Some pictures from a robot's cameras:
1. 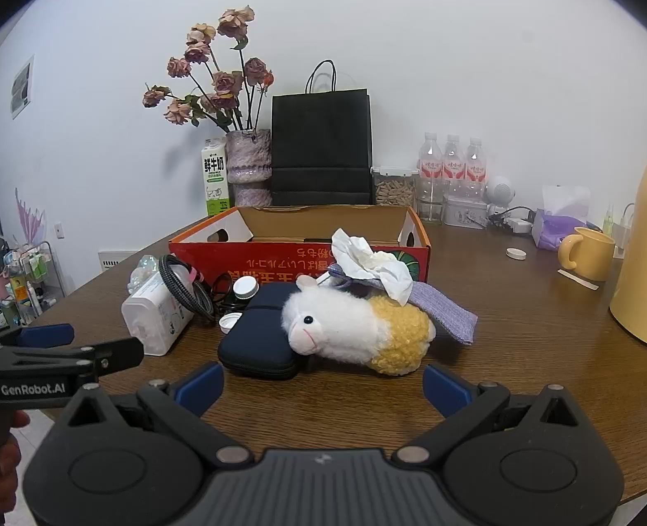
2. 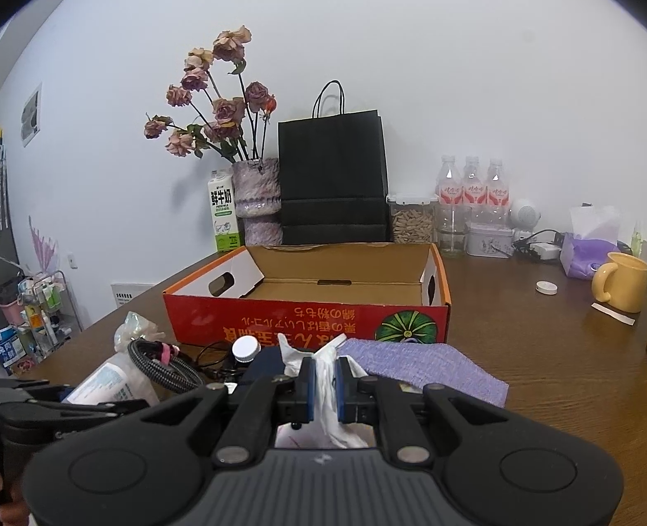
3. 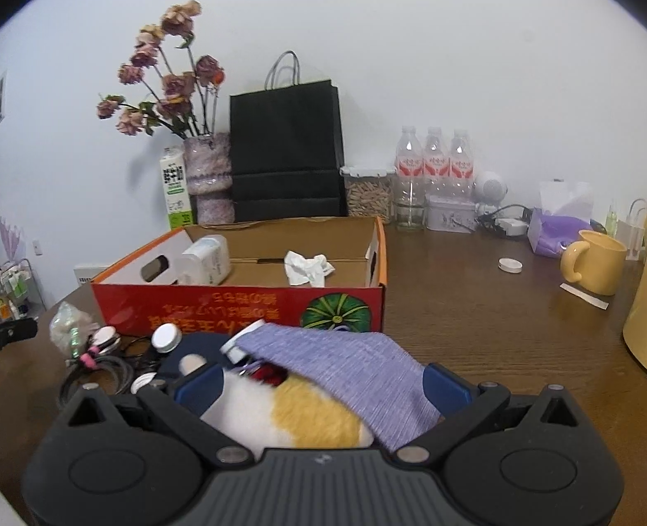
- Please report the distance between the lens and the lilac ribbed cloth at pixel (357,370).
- approx. 17.0 centimetres
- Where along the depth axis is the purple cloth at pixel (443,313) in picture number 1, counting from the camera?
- approx. 23.6 centimetres
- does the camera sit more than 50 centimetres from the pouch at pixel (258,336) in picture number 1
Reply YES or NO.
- NO
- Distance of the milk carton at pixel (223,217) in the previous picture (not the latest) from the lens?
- approx. 82.6 centimetres
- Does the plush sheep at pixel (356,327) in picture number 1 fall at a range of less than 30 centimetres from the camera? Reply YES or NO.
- YES
